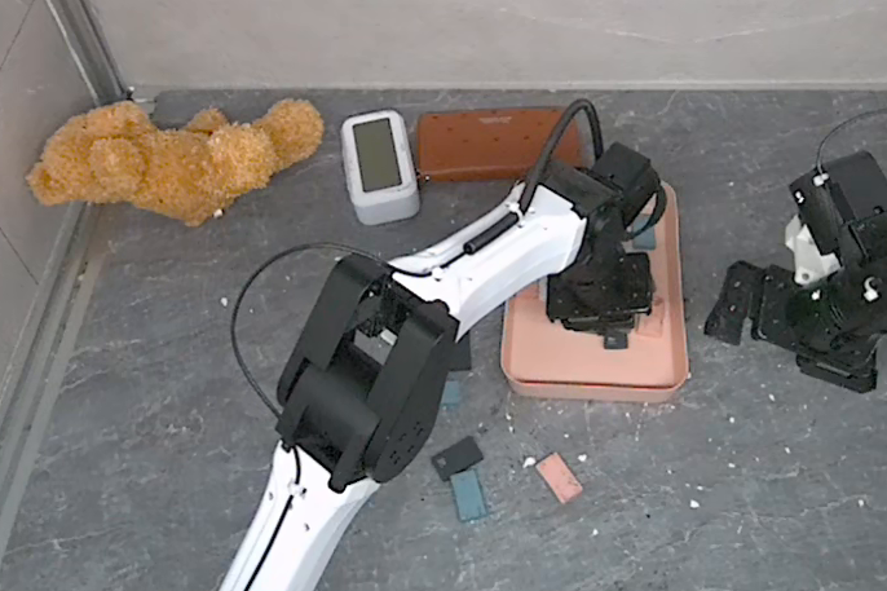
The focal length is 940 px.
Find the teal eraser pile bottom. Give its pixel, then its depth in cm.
(471, 502), 88.7 cm
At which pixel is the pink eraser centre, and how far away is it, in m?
(564, 484), 0.897 m
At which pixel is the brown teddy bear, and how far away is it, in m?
(194, 171), 1.008 m
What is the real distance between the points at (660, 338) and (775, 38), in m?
0.442
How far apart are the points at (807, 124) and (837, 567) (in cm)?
55.1
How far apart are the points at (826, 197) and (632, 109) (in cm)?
55.1
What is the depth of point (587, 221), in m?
0.743
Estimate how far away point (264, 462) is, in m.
0.920
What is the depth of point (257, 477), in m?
0.912
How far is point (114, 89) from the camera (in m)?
1.233
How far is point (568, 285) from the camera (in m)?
0.871
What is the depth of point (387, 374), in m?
0.597
